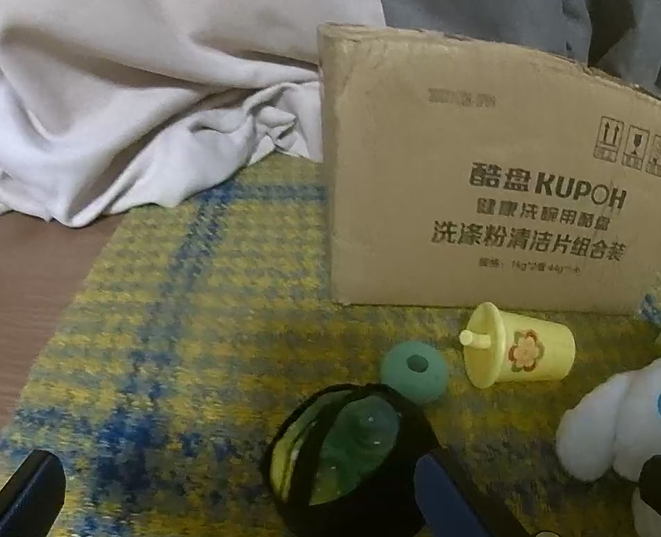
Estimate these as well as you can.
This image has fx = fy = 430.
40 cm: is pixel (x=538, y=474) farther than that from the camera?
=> No.
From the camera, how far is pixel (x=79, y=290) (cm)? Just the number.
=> 26.8
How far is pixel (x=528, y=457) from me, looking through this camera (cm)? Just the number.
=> 17.6
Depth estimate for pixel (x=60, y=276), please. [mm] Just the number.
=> 289
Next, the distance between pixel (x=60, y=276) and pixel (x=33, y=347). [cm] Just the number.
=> 8.3
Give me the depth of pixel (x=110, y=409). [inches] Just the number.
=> 7.4
